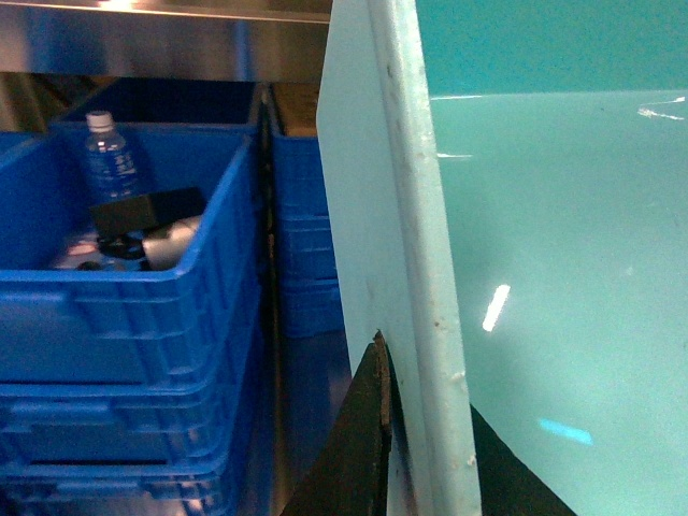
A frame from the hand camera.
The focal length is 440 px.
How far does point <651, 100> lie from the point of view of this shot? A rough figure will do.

Approximately 186 millimetres.

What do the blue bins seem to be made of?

Plastic

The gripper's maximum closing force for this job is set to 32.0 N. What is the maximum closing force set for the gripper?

32.0 N

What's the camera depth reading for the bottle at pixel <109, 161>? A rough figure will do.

Approximately 693 millimetres.

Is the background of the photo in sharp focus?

No, the background looks somewhat blurry.

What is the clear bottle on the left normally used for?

Holding water or another drink

